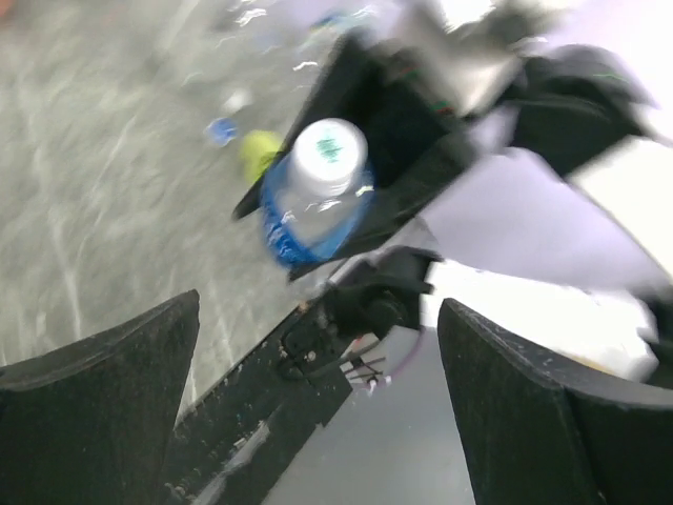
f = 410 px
Input: Is the 20 mm opening of the gripper wide enough for the cap seen at x=328, y=158? True or false?
Output: false
Input: Please state how far the cap seen at x=328, y=158 has to travel left/right, up/down and forward/back, in directions relative to the camera, to get to the bottle seen at x=319, y=189. Report lengths in millimetres.
Output: left by 4 mm, then down by 13 mm, then forward by 7 mm
